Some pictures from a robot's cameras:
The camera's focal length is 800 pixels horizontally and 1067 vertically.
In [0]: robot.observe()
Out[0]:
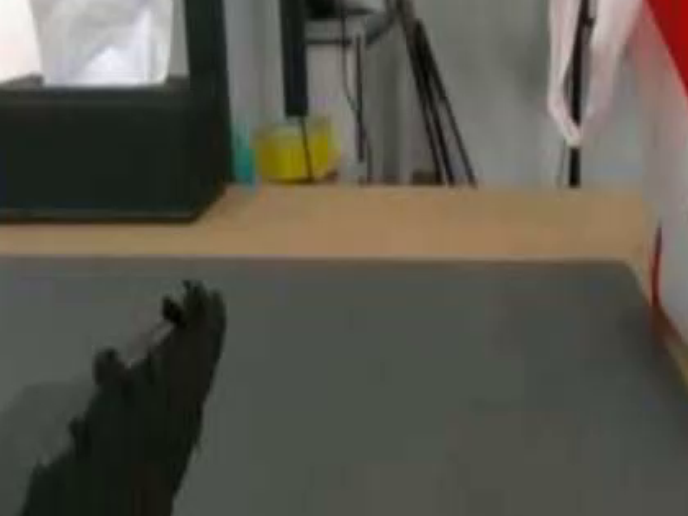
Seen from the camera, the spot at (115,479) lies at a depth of 9.9cm.
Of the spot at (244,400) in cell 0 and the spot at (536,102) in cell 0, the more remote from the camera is the spot at (536,102) in cell 0.
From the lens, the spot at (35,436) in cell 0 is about 9.4cm away.
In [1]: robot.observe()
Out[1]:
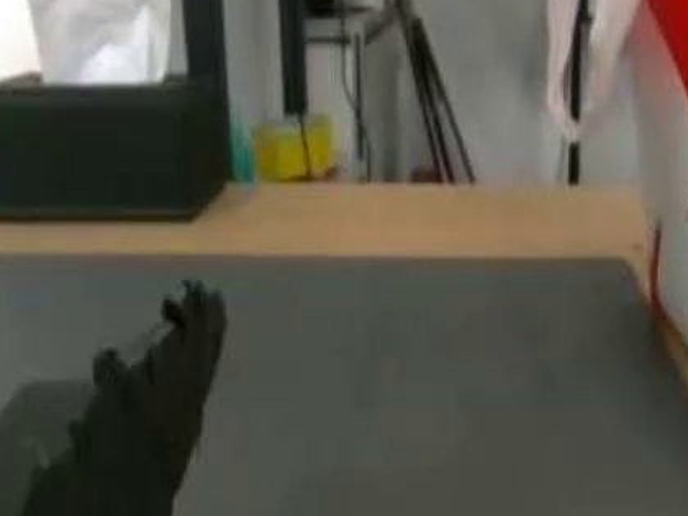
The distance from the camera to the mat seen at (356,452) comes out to 41.4cm.
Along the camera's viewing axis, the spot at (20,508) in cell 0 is 8.4cm out.
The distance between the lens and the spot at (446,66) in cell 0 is 308.7cm.
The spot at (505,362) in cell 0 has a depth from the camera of 49.3cm.
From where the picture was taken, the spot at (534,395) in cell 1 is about 45.3cm away.
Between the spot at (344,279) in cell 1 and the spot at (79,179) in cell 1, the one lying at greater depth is the spot at (79,179) in cell 1.
